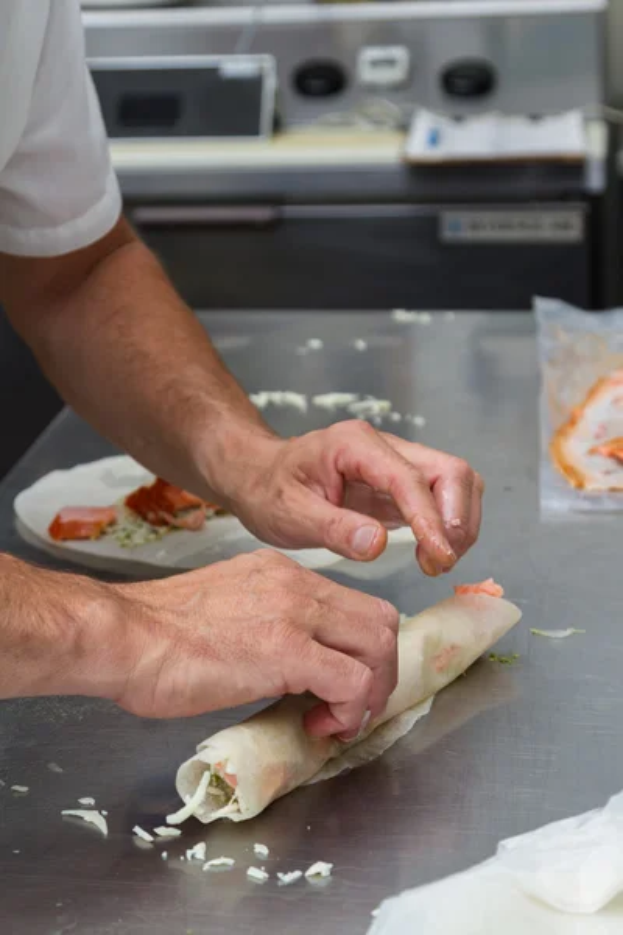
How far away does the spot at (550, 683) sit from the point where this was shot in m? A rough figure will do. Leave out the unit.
1.1
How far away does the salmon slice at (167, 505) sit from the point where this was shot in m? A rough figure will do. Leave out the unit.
1.3
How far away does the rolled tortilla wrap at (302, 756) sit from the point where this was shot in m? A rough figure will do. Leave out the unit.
1.0
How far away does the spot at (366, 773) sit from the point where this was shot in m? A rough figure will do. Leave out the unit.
1.0
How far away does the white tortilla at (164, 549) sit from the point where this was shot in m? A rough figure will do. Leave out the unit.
1.3
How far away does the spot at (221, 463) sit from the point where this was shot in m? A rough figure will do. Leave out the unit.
1.2
